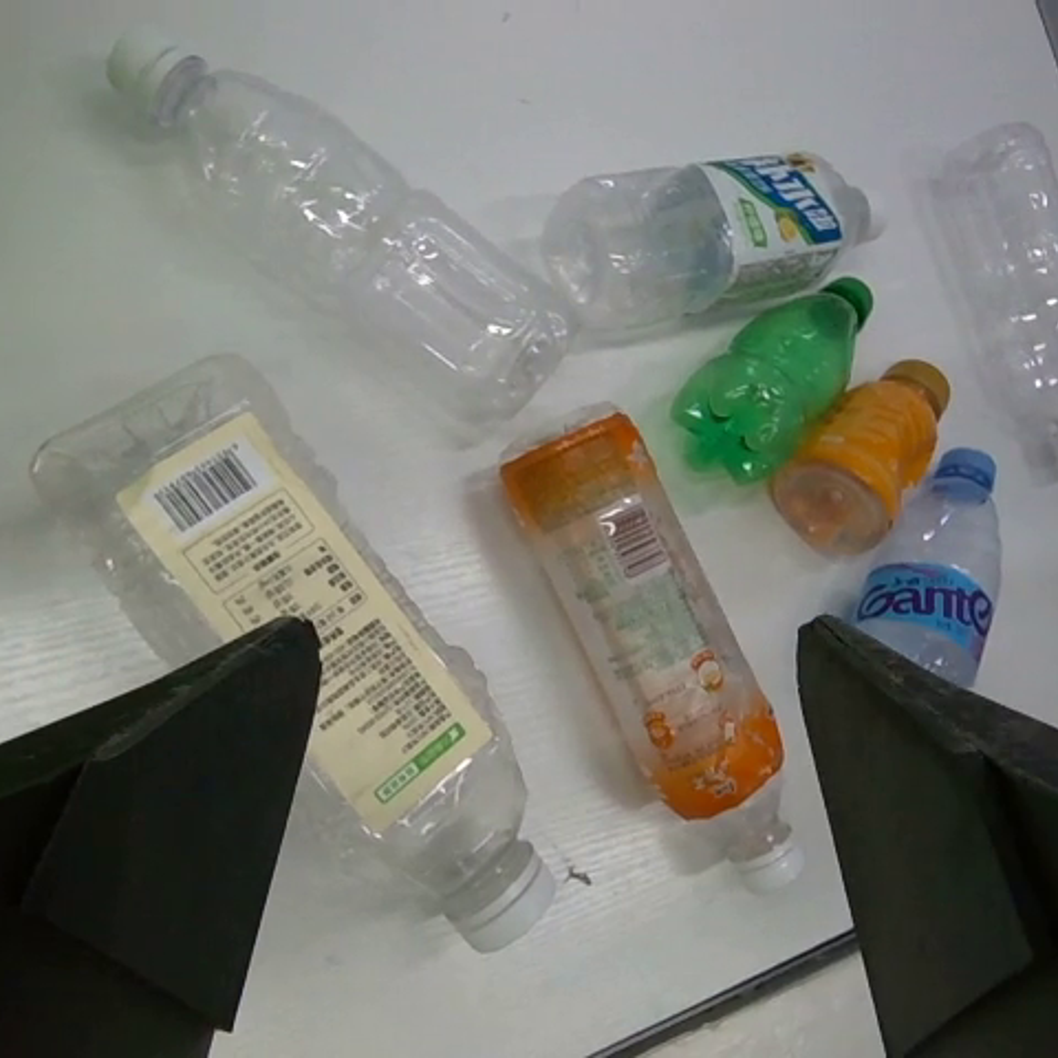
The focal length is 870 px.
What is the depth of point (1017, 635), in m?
0.51
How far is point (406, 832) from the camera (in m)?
0.28
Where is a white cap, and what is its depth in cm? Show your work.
Position in the image: (490, 926)
Edge pixels: (468, 943), (549, 875)
Size in pixels = sqrt((549 - 468)^2 + (943 - 875)^2) = 106 px
Actual size: about 3.8 cm
Depth = focal length * actual size / size in pixels = 870 * 3.8 / 106 = 31.2 cm
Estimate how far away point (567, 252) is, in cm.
41.1
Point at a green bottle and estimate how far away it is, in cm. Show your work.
Position in the image: (746, 408)
Edge pixels: (739, 335), (818, 415)
Size in pixels = sqrt((818 - 739)^2 + (415 - 335)^2) = 112 px
Actual size: about 5.5 cm
Depth = focal length * actual size / size in pixels = 870 * 5.5 / 112 = 42.7 cm
